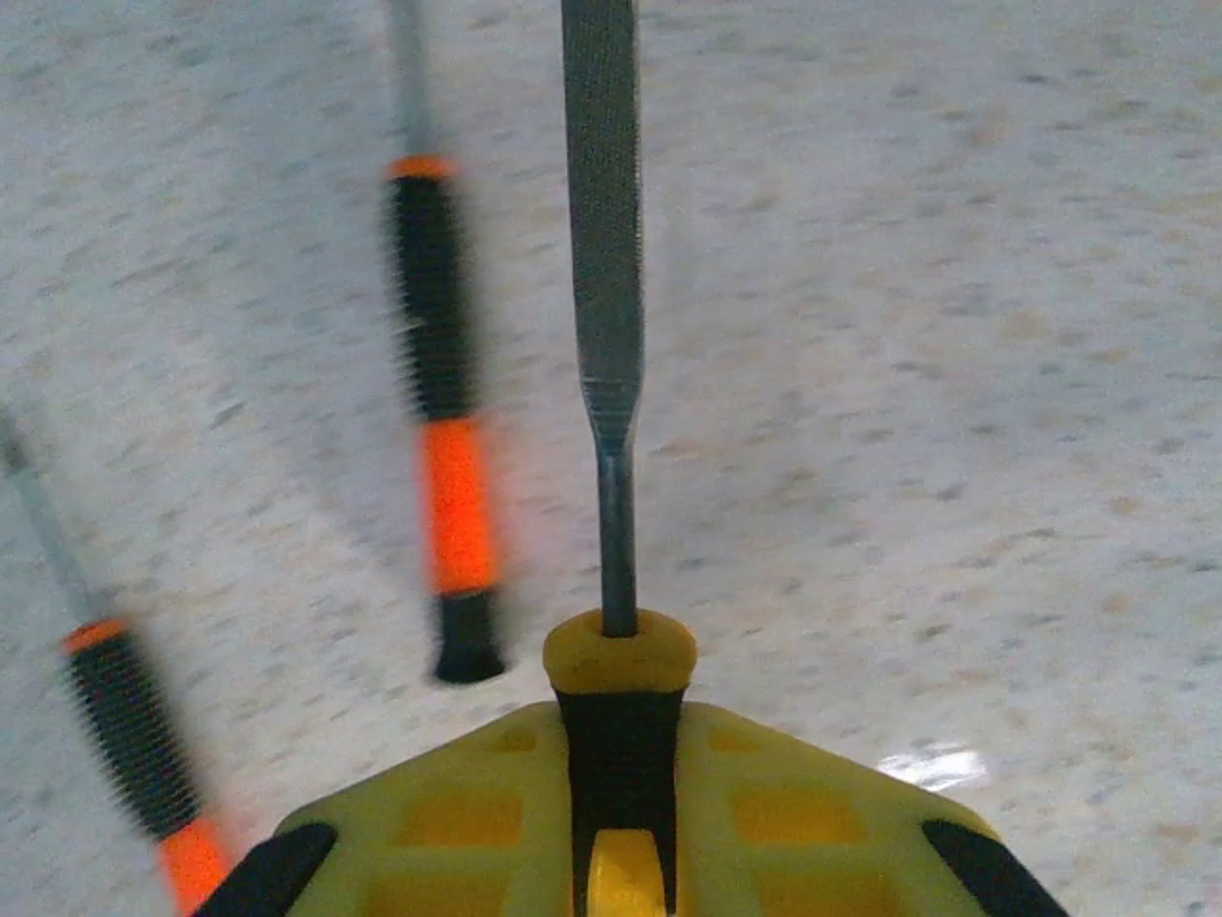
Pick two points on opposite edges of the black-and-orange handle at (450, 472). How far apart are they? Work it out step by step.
Real size ≈ 9.5 cm
Edges: (418, 158), (473, 682)
Size in the image = √((473 - 418)² + (682 - 158)²) = 527 px
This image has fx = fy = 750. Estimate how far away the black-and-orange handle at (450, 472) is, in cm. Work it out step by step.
Distance = focal length × real size / size in the image = 750 × 9.5 / 527 = 13.5 cm
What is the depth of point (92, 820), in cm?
16.8
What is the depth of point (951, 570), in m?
0.134
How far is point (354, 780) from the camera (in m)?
0.157
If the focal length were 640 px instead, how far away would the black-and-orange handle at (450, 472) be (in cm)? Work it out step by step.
Distance = focal length × real size / size in the image = 640 × 9.5 / 527 = 11.5 cm
